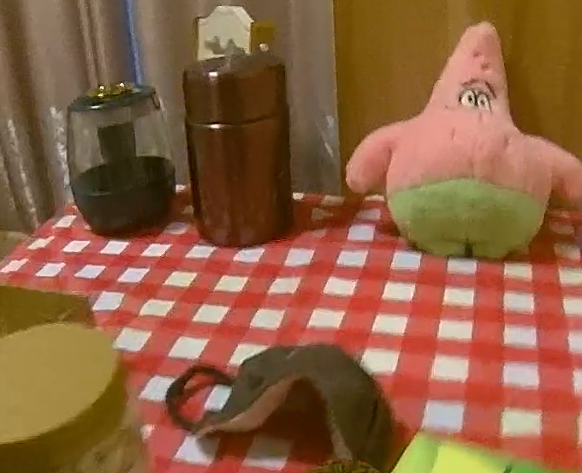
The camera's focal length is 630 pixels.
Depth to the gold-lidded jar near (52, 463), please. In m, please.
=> Its depth is about 0.251 meters.
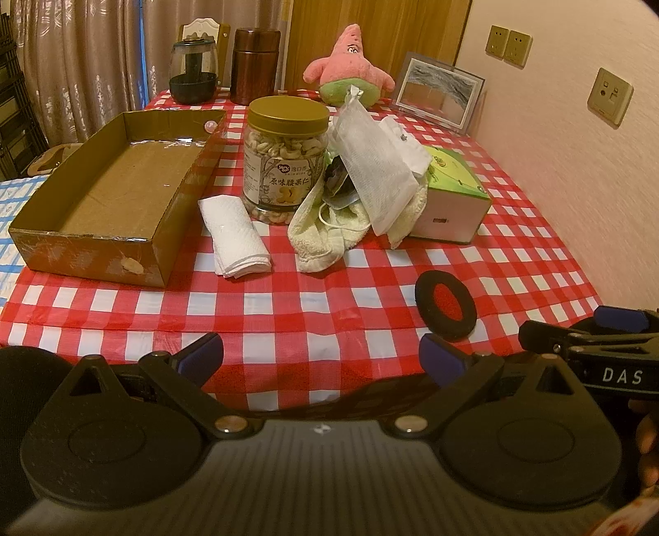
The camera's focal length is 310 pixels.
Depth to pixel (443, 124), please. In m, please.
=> Its depth is about 0.703 meters.
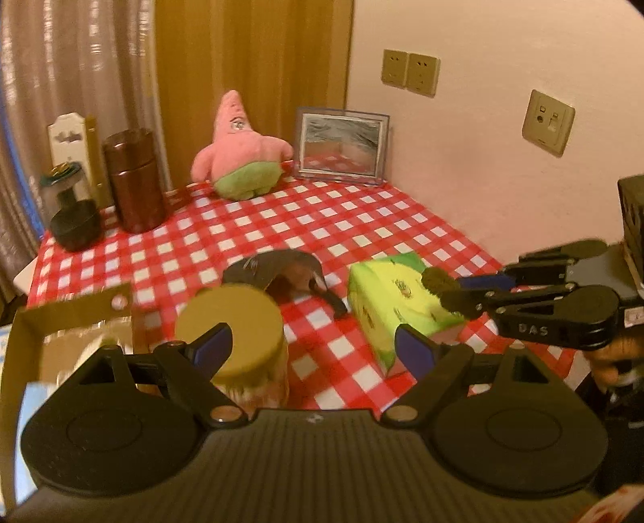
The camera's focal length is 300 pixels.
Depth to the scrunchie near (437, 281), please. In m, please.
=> Its depth is about 0.239 meters.
